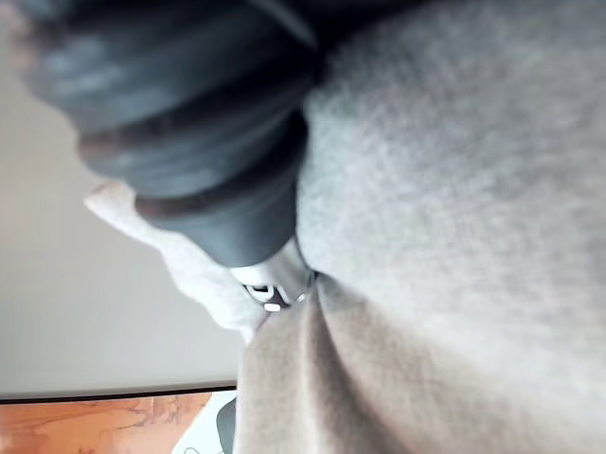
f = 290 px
The surface at (406, 210) lies at a distance from the surface at (258, 253) of about 4cm.
The scene depth at the surface at (406, 210) is 6cm.
From the lens, the surface at (360, 129) is about 6cm away.
The Euclidean distance from the surface at (157, 174) to the surface at (360, 129) measures 5cm.
From the surface at (377, 194) to the surface at (303, 348) it is 5cm.
